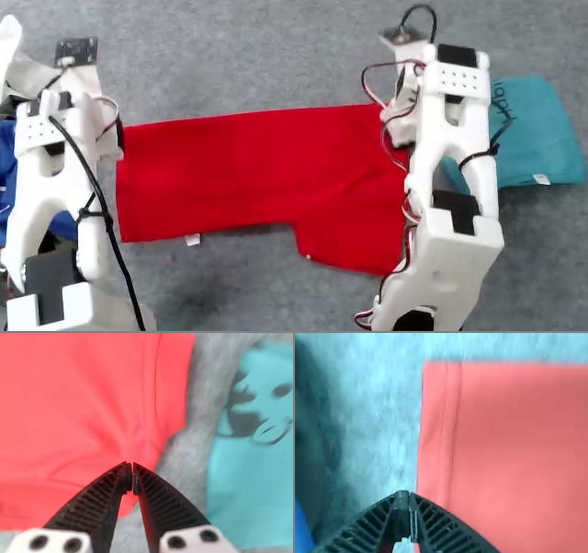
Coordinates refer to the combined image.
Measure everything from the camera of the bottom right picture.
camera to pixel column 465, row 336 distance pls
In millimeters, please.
around 159 mm

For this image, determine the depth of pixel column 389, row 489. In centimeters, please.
around 17.4 cm

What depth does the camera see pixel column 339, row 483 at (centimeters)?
around 17.2 cm

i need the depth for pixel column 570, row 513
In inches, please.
around 7.0 in

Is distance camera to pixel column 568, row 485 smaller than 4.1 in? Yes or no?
no

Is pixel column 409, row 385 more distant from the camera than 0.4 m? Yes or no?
no

